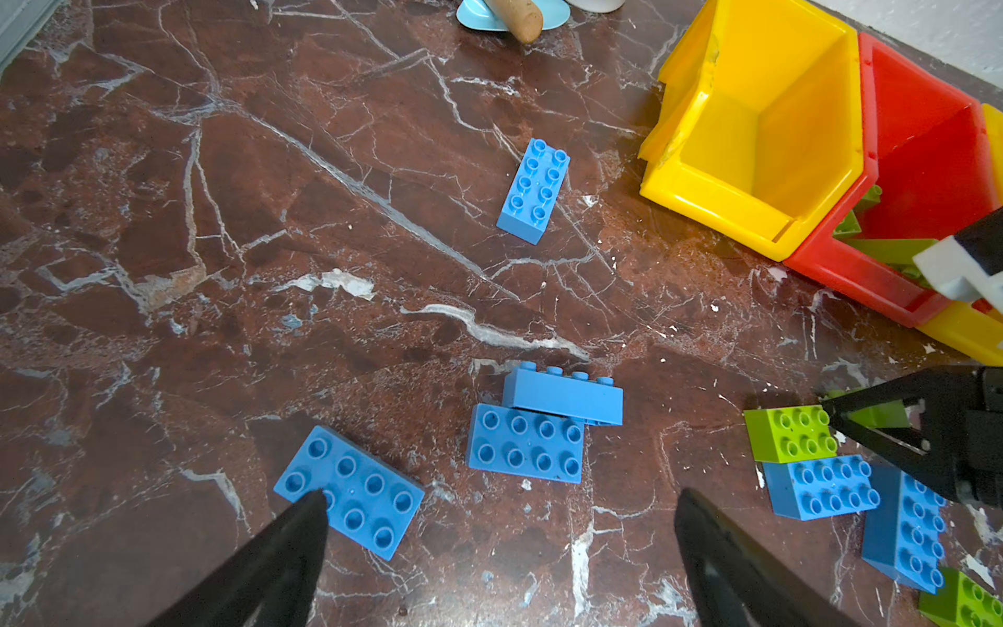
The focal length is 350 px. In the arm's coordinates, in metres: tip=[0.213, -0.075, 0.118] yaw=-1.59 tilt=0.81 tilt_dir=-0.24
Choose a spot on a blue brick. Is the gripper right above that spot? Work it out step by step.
Blue brick: at (374, 499)
Where the gripper would land: (450, 473)
Offset right in the picture ≈ -0.039 m
Offset up in the picture ≈ -0.009 m
Picture right, in the arm's axes = (cos(yaw), sin(yaw)) = (cos(-1.59), sin(-1.59)) = (-0.019, -1.000)
Picture up, in the arm's axes = (-sin(yaw), cos(yaw)) = (1.000, -0.019)
Move = offset right · picture right + offset up · picture up = -0.039 · (-0.019, -1.000) + (-0.009) · (1.000, -0.019) = (-0.008, 0.039) m
New position = tip + move = (0.213, -0.075) + (-0.008, 0.039) = (0.205, -0.036) m
Length of the move = √((-0.008)² + 0.039²) = 0.040 m
Lined up (within 0.02 m)? 0.040 ≥ 0.02, so no
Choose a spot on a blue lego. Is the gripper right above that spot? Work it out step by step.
Blue lego: at (517, 442)
Where the gripper would land: (450, 473)
Offset right in the picture ≈ 0.034 m
Offset up in the picture ≈ 0.015 m
Picture right, in the arm's axes = (cos(yaw), sin(yaw)) = (cos(-1.59), sin(-1.59)) = (-0.019, -1.000)
Picture up, in the arm's axes = (-sin(yaw), cos(yaw)) = (1.000, -0.019)
Move = offset right · picture right + offset up · picture up = 0.034 · (-0.019, -1.000) + 0.015 · (1.000, -0.019) = (0.014, -0.034) m
New position = tip + move = (0.213, -0.075) + (0.014, -0.034) = (0.227, -0.109) m
Length of the move = √(0.014² + (-0.034)²) = 0.037 m
Lined up (within 0.02 m)? 0.037 ≥ 0.02, so no
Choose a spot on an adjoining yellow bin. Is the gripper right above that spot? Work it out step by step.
Adjoining yellow bin: at (754, 147)
Where the gripper would land: (450, 473)
Offset right in the picture ≈ 0.269 m
Offset up in the picture ≈ 0.253 m
Picture right, in the arm's axes = (cos(yaw), sin(yaw)) = (cos(-1.59), sin(-1.59)) = (-0.019, -1.000)
Picture up, in the arm's axes = (-sin(yaw), cos(yaw)) = (1.000, -0.019)
Move = offset right · picture right + offset up · picture up = 0.269 · (-0.019, -1.000) + 0.253 · (1.000, -0.019) = (0.248, -0.274) m
New position = tip + move = (0.213, -0.075) + (0.248, -0.274) = (0.461, -0.349) m
Length of the move = √(0.248² + (-0.274)²) = 0.370 m
Lined up (within 0.02 m)? 0.370 ≥ 0.02, so no
